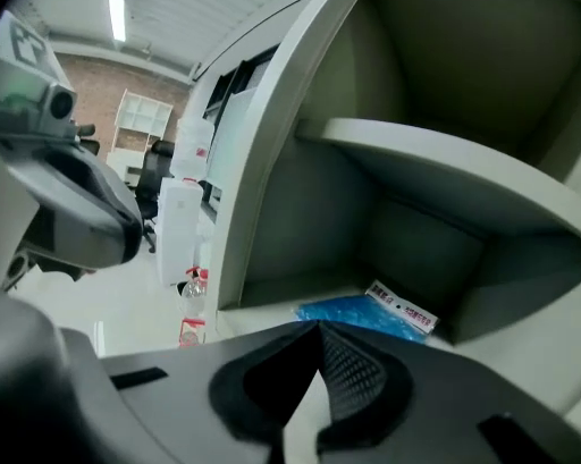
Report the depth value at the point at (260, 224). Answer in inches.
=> Roughly 7.9 inches from the viewpoint.
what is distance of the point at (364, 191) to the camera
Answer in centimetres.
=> Roughly 33.6 centimetres.
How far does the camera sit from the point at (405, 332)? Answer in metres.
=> The point at (405, 332) sits about 0.179 metres away.
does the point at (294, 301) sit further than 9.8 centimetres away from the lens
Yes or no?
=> yes
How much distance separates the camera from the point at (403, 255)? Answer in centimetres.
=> It's 38.6 centimetres away.
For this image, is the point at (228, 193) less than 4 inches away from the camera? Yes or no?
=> no
